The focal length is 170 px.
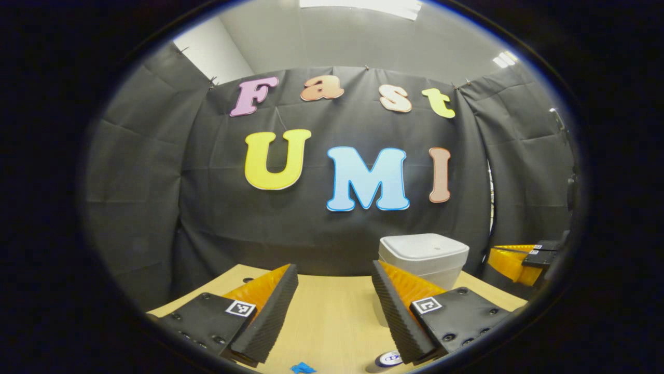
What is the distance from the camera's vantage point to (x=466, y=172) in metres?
0.79

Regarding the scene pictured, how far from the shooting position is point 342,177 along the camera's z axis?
2.510ft

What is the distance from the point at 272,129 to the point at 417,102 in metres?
0.93

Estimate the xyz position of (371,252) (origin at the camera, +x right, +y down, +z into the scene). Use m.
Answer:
(0.207, 0.340, 0.753)

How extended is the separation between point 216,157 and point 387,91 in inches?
43.78

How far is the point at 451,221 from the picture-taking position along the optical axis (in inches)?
29.95

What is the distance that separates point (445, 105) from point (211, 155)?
62.95 inches

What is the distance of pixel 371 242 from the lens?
75.6cm

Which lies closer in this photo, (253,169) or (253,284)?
(253,284)

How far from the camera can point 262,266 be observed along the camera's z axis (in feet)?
2.41

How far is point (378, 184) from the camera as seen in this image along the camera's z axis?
76.4 centimetres

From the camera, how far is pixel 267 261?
73.7 cm

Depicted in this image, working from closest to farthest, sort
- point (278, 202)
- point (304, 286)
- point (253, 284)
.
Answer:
point (253, 284) < point (304, 286) < point (278, 202)

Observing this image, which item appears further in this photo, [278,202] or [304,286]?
[278,202]

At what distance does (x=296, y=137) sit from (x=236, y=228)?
2.007 ft

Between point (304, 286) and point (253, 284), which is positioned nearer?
point (253, 284)

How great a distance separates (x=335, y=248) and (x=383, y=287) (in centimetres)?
68.1

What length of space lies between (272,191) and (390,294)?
0.74 m

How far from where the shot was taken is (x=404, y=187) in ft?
2.50

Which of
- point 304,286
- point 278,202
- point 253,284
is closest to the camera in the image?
point 253,284

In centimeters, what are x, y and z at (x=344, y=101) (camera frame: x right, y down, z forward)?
(8.6, -57.1, 80.0)

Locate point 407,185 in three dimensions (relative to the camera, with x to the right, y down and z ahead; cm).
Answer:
(39.4, -3.4, 76.7)

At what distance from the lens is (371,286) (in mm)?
595
